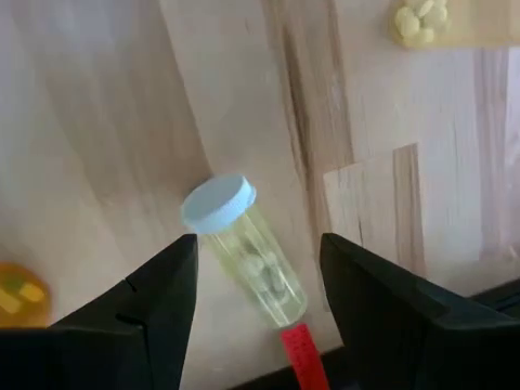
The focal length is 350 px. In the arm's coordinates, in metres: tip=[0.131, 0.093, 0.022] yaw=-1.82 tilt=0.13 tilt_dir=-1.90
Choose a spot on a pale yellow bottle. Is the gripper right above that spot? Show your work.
Pale yellow bottle: at (247, 249)
Where the gripper would land: (251, 212)
Offset right in the picture ≈ -0.001 m
Offset up in the picture ≈ -0.016 m
Picture right, in the arm's axes = (cos(yaw), sin(yaw)) = (cos(-1.82), sin(-1.82)) = (-0.247, -0.969)
Picture up, in the arm's axes = (-sin(yaw), cos(yaw)) = (0.969, -0.247)
Move = offset right × picture right + offset up × picture up = -0.001 × (-0.247, -0.969) + (-0.016) × (0.969, -0.247) = (-0.015, 0.005) m
New position = tip + move = (0.131, 0.093) + (-0.015, 0.005) = (0.116, 0.098) m
Length of the move = √((-0.015)² + 0.005²) = 0.016 m
Lined up (within 0.02 m)? 0.016 < 0.02, so yes
